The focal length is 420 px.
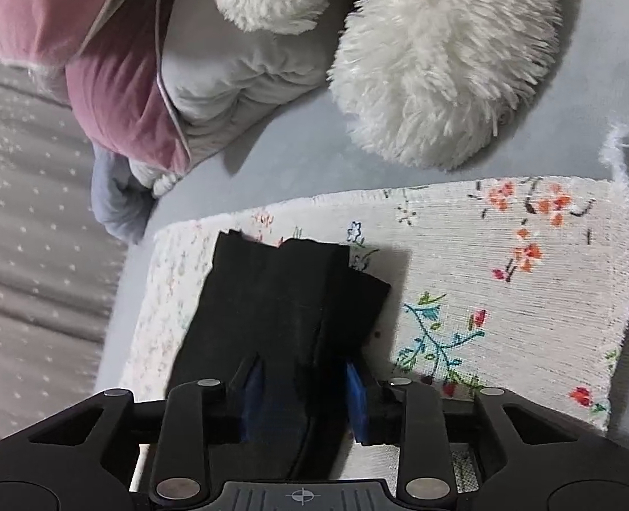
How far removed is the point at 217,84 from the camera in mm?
251

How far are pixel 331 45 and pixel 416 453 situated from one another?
0.704 feet

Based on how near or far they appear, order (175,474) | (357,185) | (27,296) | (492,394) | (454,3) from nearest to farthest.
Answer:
(175,474), (492,394), (454,3), (357,185), (27,296)

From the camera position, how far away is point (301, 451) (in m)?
0.13

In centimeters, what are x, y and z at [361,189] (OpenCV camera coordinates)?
(2.1, -2.9, 18.7)

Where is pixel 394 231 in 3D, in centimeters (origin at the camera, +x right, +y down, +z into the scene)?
(3.0, -0.9, 16.0)

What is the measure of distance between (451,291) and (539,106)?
6.6cm

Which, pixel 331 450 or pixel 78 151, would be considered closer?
pixel 331 450

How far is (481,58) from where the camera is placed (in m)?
0.12

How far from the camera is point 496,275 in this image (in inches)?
4.64

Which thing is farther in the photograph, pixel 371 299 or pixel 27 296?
pixel 27 296

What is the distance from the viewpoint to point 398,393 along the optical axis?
0.09 meters

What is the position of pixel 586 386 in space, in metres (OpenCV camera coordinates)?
(0.065, 0.031, 0.084)

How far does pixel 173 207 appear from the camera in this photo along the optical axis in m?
0.67

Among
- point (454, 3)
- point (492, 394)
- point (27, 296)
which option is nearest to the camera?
point (492, 394)

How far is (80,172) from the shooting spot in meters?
2.07

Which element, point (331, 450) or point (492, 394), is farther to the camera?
point (331, 450)

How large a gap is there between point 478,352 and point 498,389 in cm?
2.3

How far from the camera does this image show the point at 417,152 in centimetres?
13.9

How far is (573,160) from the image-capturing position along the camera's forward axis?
102mm

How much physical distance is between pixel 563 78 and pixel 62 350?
2.52 metres

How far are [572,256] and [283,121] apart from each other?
254 mm
